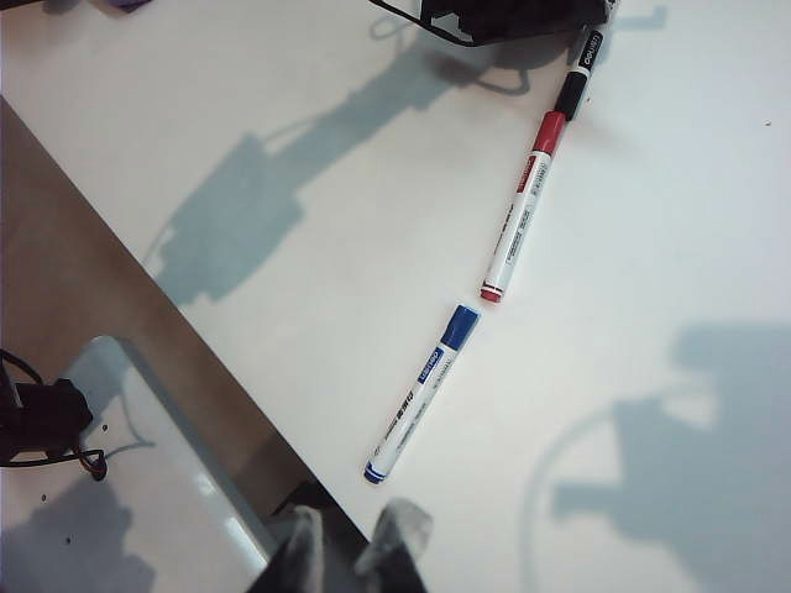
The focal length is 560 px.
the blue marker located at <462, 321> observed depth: 15.9 inches.
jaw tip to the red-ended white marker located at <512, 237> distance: 13.0 inches.
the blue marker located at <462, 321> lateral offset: 1.8 inches right.
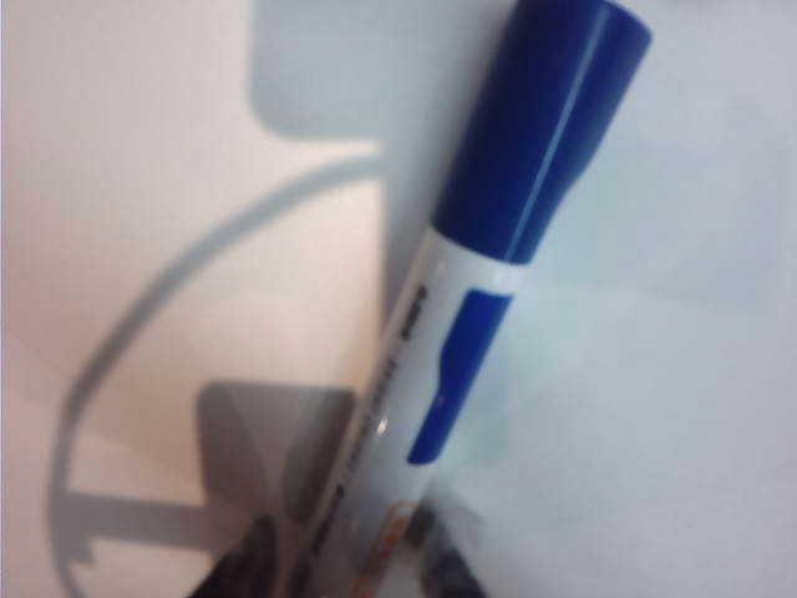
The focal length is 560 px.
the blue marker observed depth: 2.5 inches.
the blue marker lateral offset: 1.1 inches right.
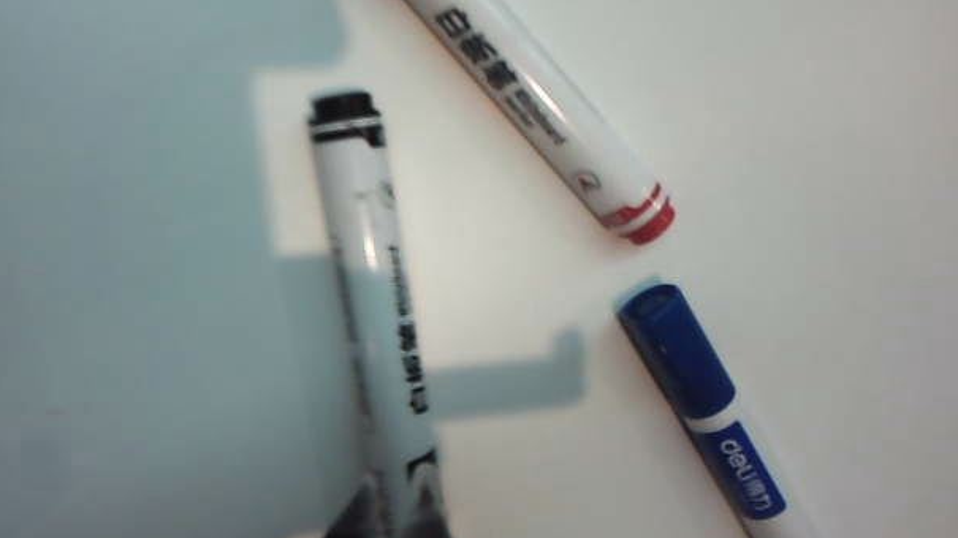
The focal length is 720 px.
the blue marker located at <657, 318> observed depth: 6.6 inches.
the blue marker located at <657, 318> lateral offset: 2.1 inches right.
